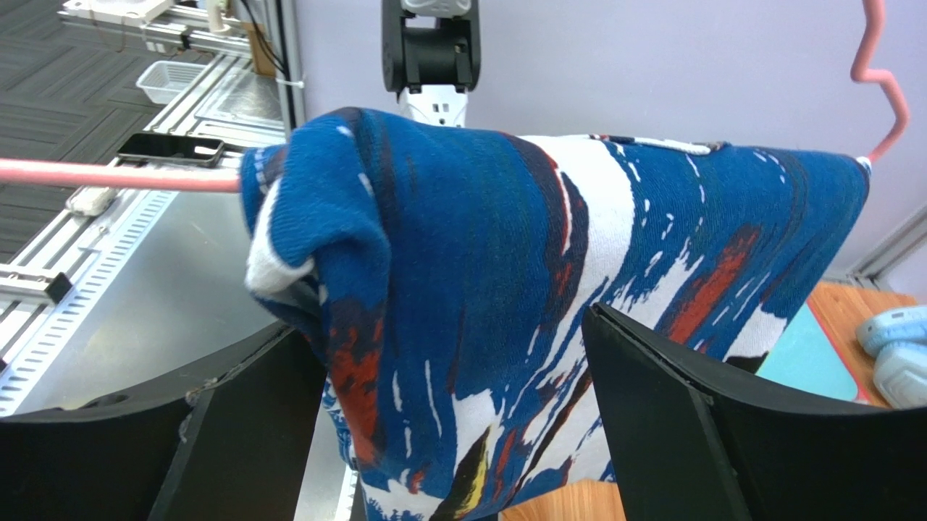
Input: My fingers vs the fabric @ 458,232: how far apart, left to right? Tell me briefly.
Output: That's 1 millimetre to the right.
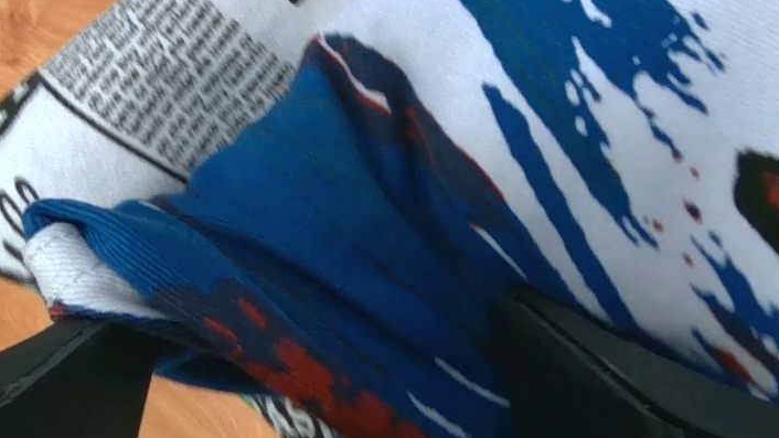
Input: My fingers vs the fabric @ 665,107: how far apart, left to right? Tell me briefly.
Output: That's 60 millimetres to the right.
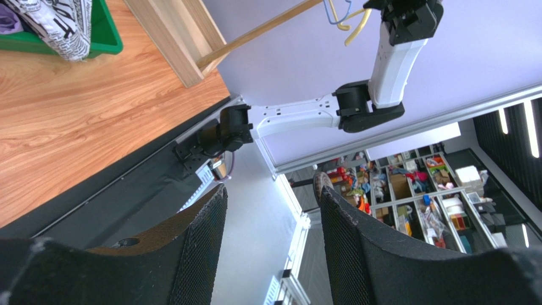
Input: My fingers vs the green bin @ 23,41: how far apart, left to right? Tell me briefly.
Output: That's 312 millimetres to the left.
